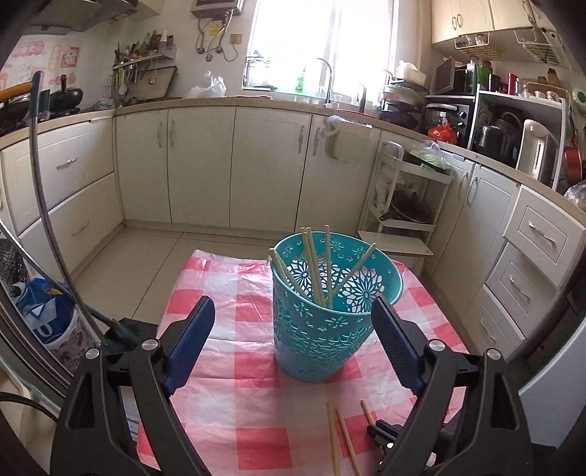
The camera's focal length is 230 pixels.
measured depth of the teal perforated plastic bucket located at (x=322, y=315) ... 16.7 centimetres
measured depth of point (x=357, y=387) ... 24.3 centimetres
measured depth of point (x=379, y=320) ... 10.1 centimetres
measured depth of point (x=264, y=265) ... 44.9 centimetres
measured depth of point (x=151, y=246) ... 110.5 centimetres
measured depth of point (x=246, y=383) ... 23.3 centimetres
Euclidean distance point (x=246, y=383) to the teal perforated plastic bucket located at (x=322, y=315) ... 15.9 centimetres
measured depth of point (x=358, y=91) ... 135.4 centimetres
